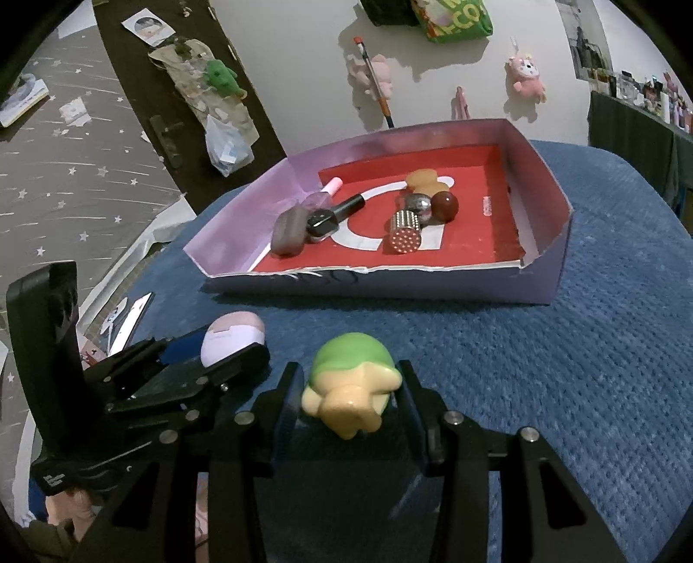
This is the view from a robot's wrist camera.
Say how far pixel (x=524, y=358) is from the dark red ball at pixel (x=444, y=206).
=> 14.5 cm
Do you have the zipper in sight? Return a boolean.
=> false
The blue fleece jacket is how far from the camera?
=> blue fleece jacket not visible
